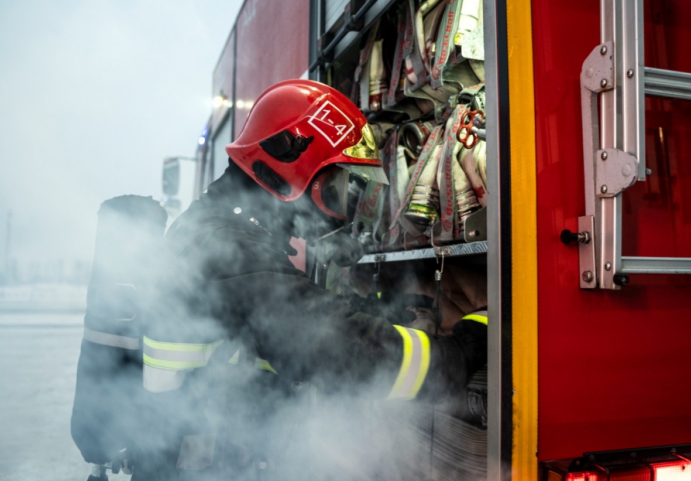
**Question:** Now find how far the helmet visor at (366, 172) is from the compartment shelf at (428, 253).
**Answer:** About 0.22 m.

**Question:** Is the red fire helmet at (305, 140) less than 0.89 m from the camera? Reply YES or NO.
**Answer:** NO.

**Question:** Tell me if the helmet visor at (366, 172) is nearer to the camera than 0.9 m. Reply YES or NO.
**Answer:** NO.

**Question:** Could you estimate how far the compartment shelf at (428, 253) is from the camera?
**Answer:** About 1.33 m.

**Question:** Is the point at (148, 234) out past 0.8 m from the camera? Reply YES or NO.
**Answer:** YES.

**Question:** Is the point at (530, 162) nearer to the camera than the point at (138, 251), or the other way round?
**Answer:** The point at (530, 162).

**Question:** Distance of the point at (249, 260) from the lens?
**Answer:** About 0.99 m.

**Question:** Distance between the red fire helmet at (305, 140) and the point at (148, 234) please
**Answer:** About 0.42 m.

